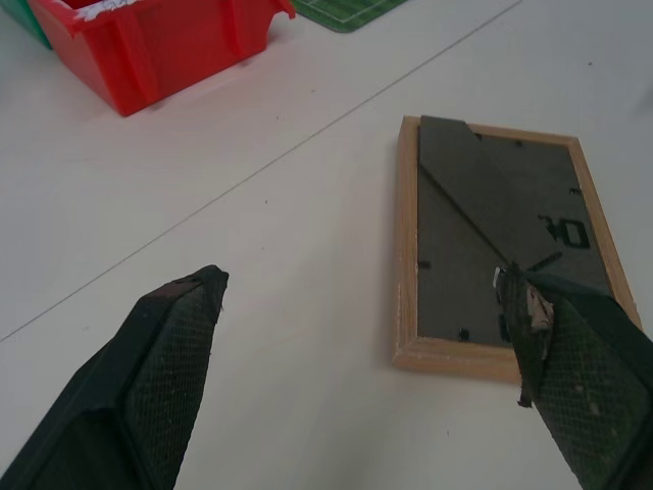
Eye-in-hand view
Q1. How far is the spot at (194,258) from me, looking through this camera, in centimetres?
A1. 23.5 centimetres

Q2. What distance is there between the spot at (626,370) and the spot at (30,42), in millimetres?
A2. 474 millimetres

